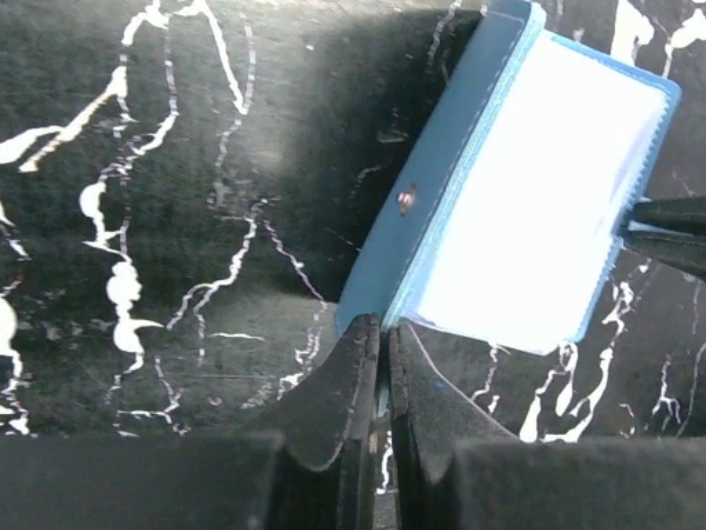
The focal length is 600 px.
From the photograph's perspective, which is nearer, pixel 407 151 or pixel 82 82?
pixel 82 82

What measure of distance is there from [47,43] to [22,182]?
0.117ft

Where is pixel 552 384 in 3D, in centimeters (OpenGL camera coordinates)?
(8.5, -5.1, -24.9)

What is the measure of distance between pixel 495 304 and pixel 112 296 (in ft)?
0.385

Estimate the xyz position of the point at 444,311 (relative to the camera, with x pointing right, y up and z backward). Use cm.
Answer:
(2.9, -1.5, -18.8)

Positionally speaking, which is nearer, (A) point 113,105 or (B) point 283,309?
(A) point 113,105

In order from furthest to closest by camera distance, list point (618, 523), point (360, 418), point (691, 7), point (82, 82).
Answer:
1. point (691, 7)
2. point (82, 82)
3. point (360, 418)
4. point (618, 523)

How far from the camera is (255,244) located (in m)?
0.185

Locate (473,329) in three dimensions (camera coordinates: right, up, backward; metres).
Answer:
(0.040, -0.021, -0.193)

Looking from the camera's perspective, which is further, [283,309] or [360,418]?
[283,309]

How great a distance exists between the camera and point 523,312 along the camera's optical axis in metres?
0.197

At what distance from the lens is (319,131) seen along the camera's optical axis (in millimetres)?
179

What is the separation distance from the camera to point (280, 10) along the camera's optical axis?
0.537 feet

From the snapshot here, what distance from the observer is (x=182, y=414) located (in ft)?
0.647

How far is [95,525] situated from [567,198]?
180mm

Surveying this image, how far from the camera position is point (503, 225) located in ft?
0.610

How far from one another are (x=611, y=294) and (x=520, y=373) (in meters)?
0.051

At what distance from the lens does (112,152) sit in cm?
16.3

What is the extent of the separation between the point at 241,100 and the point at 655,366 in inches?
8.59

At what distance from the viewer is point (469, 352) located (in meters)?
0.228

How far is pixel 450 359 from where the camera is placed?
0.741 ft

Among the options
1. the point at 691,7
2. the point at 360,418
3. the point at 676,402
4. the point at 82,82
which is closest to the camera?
the point at 360,418

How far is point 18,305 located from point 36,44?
0.228ft
